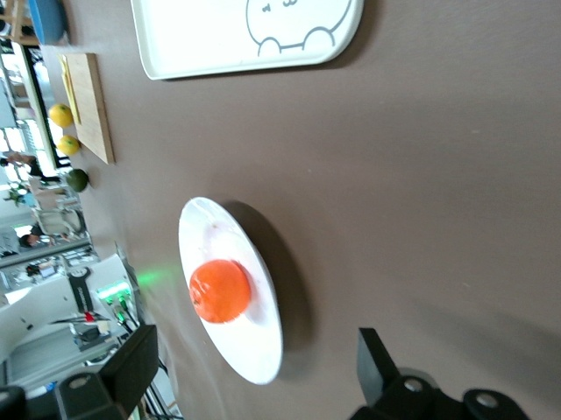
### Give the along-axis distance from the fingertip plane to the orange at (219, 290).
20.8 cm or so.

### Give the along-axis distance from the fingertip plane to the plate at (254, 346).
22.6 cm or so.

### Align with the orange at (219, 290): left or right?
Pretty sure it's left.

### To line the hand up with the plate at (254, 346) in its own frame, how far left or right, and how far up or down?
In gripper coordinates, pointing the fingers straight at the plate at (254, 346) calls for a shift of 2.1 cm to the left and 12.8 cm down.

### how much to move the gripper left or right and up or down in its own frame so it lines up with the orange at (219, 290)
The gripper should go 5.7 cm to the left and 5.3 cm down.

